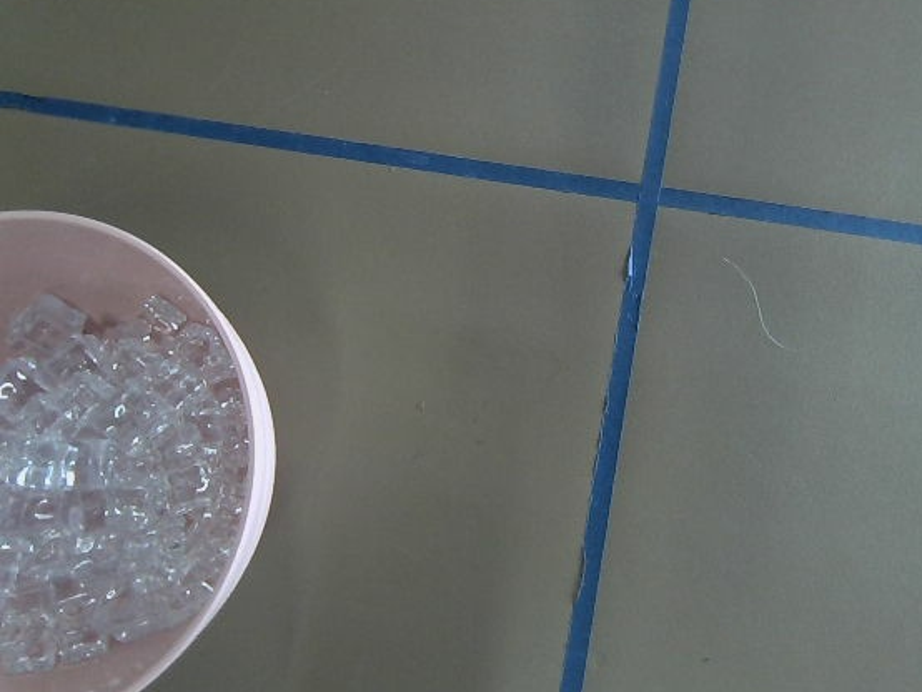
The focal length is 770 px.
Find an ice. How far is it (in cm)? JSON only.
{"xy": [123, 426], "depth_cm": 34.2}
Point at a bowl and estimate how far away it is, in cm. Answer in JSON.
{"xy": [94, 265], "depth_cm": 33.6}
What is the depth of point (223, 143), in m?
0.41
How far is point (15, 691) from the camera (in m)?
0.32
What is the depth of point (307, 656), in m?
0.37
